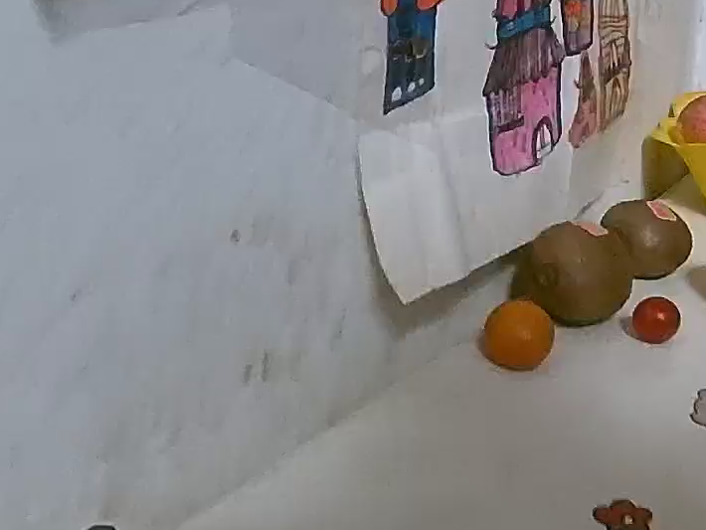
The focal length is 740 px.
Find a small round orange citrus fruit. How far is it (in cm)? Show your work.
Location: (520, 335)
Opposite edges: (485, 323), (552, 346)
Size in the image = √((552 − 485)² + (346 − 323)²) = 71 px
Actual size ≈ 3.3 cm
Distance = focal length × actual size / size in the image = 740 × 3.3 / 71 = 34.4 cm
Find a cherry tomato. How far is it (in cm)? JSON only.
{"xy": [653, 322], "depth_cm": 35.8}
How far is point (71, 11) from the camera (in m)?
0.16
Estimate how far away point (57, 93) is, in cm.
16.3
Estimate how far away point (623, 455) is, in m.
0.28
